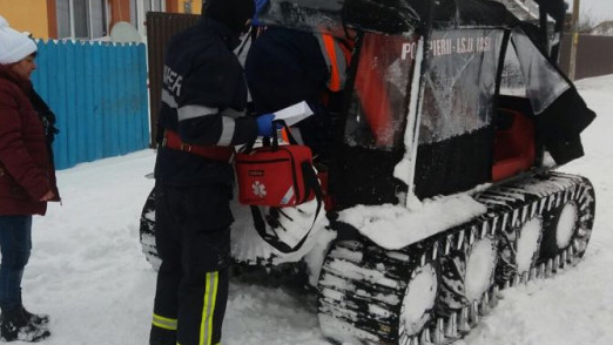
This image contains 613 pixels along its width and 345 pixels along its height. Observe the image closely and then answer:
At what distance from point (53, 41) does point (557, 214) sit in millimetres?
5953

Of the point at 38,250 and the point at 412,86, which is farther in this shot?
the point at 38,250

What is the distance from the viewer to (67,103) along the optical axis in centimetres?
826

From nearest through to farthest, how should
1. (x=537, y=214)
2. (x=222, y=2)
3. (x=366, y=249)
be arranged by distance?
(x=222, y=2), (x=366, y=249), (x=537, y=214)

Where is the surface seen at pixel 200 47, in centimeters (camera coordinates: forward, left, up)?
(310, 48, 56)

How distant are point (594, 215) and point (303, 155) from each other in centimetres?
407

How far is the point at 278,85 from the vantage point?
142 inches

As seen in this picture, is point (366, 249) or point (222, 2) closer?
point (222, 2)

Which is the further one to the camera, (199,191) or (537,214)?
(537,214)

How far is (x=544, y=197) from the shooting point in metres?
5.10

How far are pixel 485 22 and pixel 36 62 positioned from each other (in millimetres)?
5429

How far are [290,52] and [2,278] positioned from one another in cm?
199

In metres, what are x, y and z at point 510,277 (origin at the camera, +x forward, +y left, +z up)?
(4.85, -1.37, -0.71)

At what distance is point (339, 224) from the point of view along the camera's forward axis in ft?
12.2

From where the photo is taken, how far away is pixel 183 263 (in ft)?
11.0

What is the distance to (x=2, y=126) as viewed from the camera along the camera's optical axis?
11.2 feet

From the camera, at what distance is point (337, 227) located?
3.75m

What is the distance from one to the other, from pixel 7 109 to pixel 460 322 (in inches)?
111

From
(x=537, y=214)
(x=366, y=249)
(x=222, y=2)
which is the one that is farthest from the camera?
(x=537, y=214)

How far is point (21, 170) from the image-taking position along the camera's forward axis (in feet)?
11.3

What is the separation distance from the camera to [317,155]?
3889 mm

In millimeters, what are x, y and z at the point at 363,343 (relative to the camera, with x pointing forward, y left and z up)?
(3698, -296, -896)

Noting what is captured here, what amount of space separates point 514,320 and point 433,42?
181 cm
